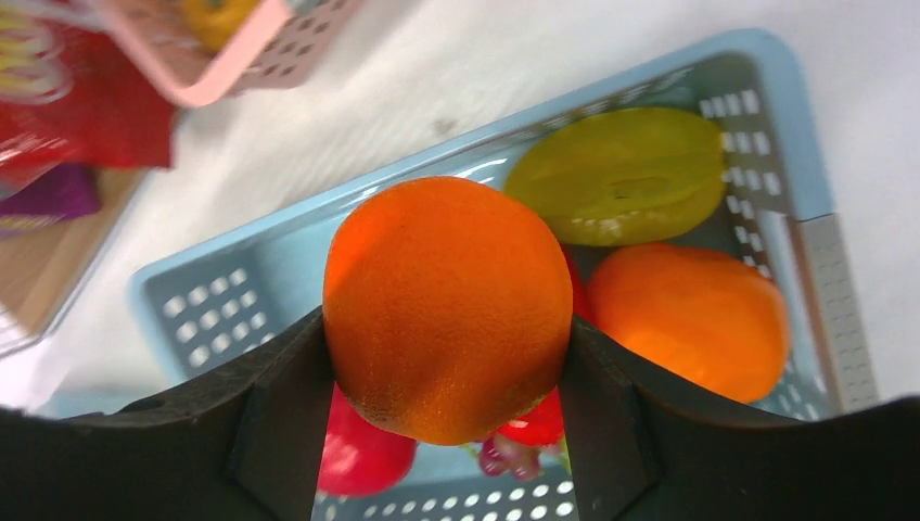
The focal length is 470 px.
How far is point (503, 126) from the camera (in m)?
0.167
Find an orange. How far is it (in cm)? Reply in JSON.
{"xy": [447, 283], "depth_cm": 10.7}
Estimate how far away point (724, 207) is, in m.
0.223
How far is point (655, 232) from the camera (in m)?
0.195
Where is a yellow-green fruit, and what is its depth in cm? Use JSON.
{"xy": [624, 173], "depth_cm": 19.1}
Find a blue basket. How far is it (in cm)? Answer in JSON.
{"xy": [217, 299], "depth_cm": 26.9}
